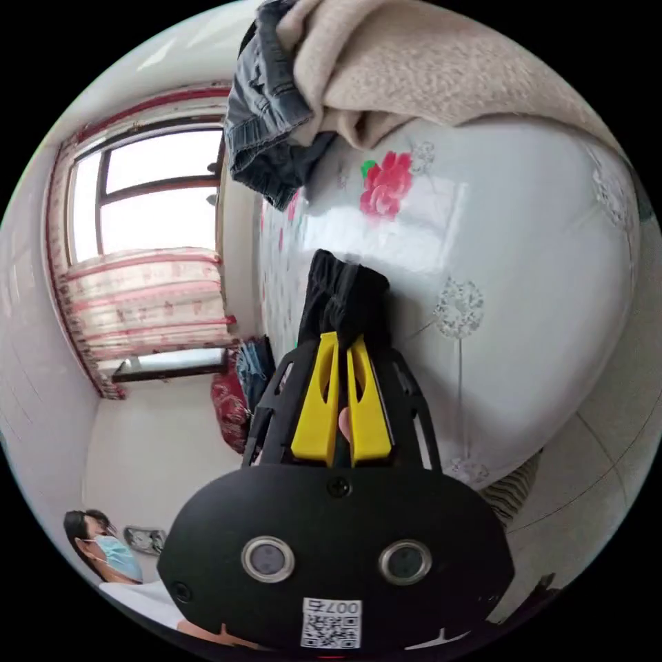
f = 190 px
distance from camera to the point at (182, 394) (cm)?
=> 257.6 cm
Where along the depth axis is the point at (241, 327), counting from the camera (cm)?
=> 289.1 cm
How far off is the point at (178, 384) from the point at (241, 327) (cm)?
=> 156.6 cm
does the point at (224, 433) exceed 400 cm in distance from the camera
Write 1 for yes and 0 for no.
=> 0
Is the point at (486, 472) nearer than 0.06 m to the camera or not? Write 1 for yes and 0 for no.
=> 0
